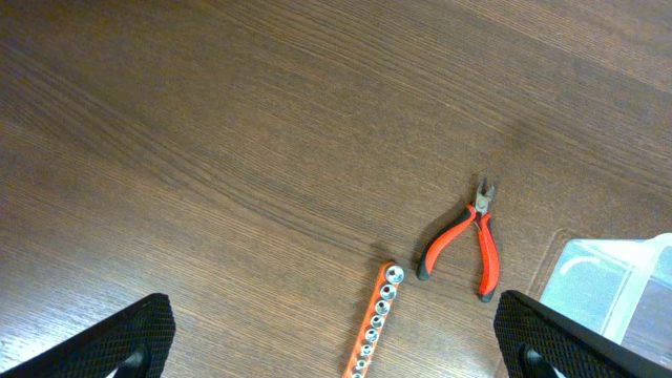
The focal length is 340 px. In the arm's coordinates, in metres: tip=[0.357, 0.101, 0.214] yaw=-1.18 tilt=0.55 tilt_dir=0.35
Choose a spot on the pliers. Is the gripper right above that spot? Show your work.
Pliers: pixel (475, 214)
Going straight down, the gripper lands at: (329, 249)
Gap right in the picture ~ 0.135 m
Gap up in the picture ~ 0.033 m
Picture right, in the arm's axes = (cos(yaw), sin(yaw)) = (cos(-1.18), sin(-1.18)) = (0.381, -0.925)
Picture up, in the arm's axes = (-sin(yaw), cos(yaw)) = (0.925, 0.381)
Move = gap right * picture right + gap up * picture up = 0.135 * (0.381, -0.925) + 0.033 * (0.925, 0.381) = (0.082, -0.112) m
New position = tip + move = (0.357, 0.101) + (0.082, -0.112) = (0.439, -0.011) m
Length of the move = sqrt(0.082**2 + (-0.112)**2) = 0.139 m
Lined up (within 0.02 m)? 0.139 >= 0.02, so no
